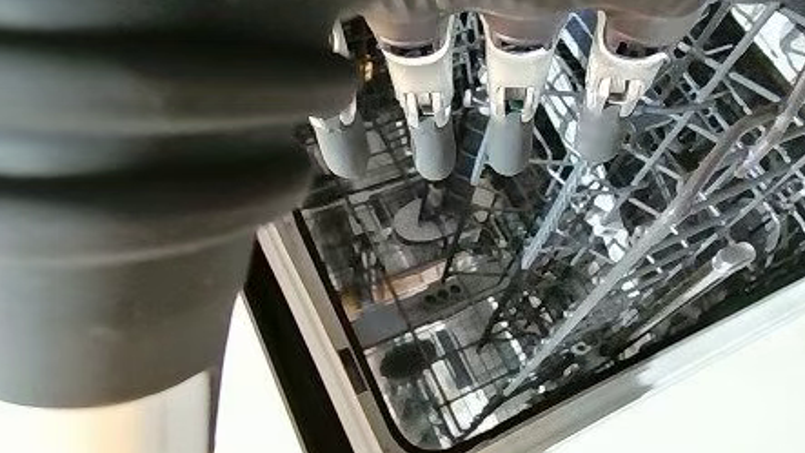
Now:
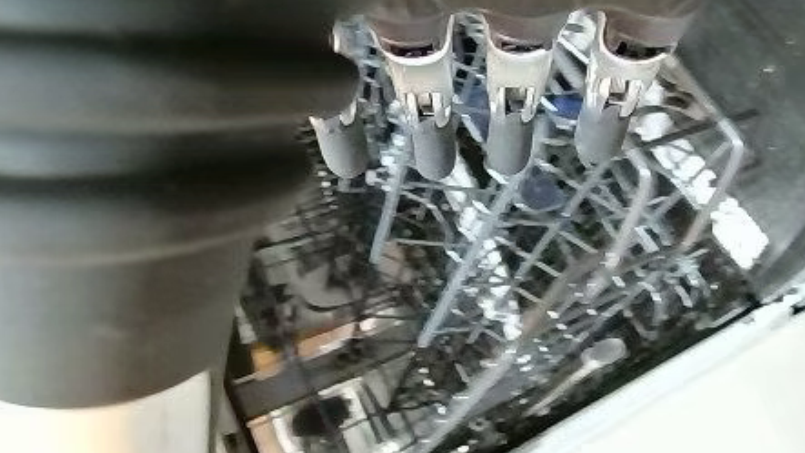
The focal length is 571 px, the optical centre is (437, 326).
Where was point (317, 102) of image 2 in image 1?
on the gripper
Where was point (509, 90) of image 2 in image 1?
on the gripper
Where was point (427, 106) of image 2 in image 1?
on the gripper
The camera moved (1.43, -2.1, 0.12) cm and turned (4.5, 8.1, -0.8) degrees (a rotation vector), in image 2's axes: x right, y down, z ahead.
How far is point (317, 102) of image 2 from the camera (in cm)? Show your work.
Match in image 1: it moves with the camera, so can't triangulate
Estimated depth ≈ 5.7 cm
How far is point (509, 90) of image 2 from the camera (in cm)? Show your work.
Match in image 1: it moves with the camera, so can't triangulate
Estimated depth ≈ 15.5 cm
